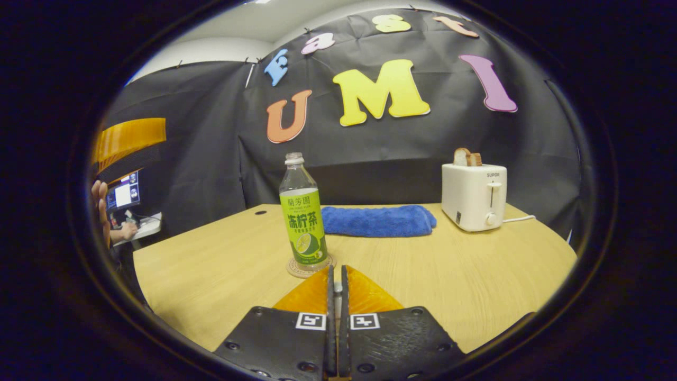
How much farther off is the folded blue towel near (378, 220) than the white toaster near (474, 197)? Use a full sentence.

Along the optical axis, the folded blue towel near (378, 220) is offset behind the white toaster near (474, 197) by 6.1 inches.

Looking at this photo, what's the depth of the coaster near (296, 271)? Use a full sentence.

From where the picture was taken, the coaster near (296, 271) is about 9.9 inches away.

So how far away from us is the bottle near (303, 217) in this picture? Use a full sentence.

The estimated depth of the bottle near (303, 217) from the camera is 9.4 inches.

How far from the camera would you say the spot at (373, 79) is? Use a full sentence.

The spot at (373, 79) lies at roughly 20.1 inches from the camera.

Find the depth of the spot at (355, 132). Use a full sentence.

The distance between the lens and the spot at (355, 132) is 23.0 inches.

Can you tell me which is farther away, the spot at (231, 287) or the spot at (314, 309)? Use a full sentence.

Of the spot at (231, 287) and the spot at (314, 309), the camera is farther from the spot at (231, 287).

